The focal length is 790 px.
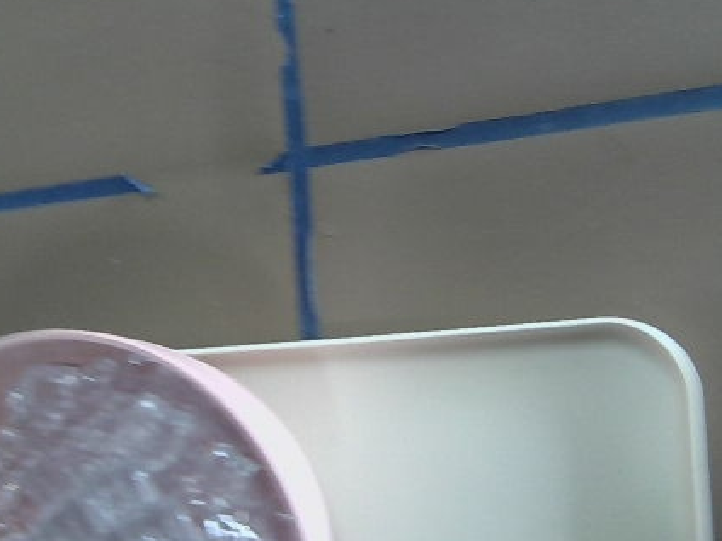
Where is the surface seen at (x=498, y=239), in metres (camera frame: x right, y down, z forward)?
(0.064, -0.015, 0.365)

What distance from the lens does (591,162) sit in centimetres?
35.5

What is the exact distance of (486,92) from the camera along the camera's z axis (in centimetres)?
36.9

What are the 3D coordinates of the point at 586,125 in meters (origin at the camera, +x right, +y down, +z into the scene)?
(0.102, -0.066, 0.356)

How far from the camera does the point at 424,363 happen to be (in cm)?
36.1

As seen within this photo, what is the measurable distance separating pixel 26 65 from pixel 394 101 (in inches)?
8.14

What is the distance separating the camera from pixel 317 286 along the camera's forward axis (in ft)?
1.274

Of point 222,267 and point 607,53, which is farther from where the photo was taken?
point 222,267

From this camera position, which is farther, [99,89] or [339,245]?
[99,89]

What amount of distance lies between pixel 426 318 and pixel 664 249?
111 mm

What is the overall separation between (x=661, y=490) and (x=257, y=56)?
27.9cm

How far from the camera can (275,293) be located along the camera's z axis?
39.3 cm

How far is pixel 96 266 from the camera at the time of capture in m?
0.416

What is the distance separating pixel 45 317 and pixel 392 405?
0.641ft

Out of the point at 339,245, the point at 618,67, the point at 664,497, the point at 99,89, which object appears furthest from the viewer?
the point at 99,89

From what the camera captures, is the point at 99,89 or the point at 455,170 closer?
the point at 455,170

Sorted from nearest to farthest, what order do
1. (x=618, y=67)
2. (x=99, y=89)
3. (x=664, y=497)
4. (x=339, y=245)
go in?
(x=664, y=497)
(x=618, y=67)
(x=339, y=245)
(x=99, y=89)

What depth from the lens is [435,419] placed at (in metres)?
0.357

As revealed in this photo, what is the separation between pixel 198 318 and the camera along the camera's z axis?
0.401 metres

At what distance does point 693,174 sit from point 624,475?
134mm

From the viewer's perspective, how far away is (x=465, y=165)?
37.0 cm

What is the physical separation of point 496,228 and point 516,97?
62 millimetres

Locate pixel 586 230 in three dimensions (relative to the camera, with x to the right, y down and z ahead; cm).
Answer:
(10.2, -1.8, 35.5)
